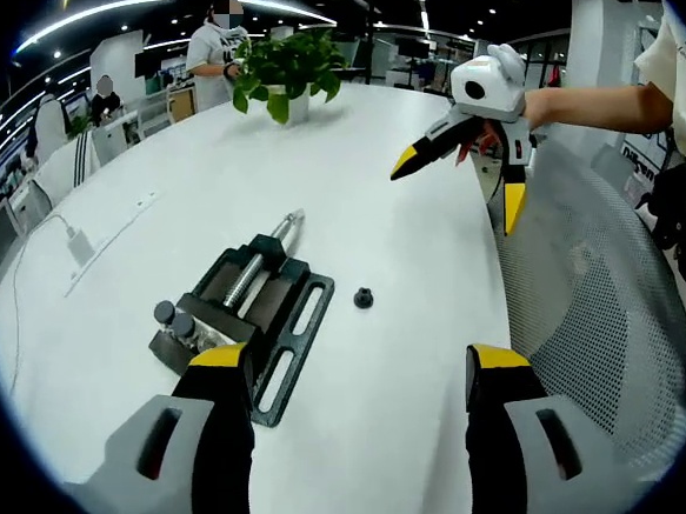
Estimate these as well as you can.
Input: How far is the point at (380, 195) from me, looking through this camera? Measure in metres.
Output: In this image, the depth of the point at (380, 195) is roughly 0.365m.
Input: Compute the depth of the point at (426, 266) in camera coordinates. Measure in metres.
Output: The distance between the lens and the point at (426, 266) is 0.265m.
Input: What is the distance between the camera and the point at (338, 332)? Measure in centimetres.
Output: The estimated depth of the point at (338, 332) from the camera is 21.0cm.
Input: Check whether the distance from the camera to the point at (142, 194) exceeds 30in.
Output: no
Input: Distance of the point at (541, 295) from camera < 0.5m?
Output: yes
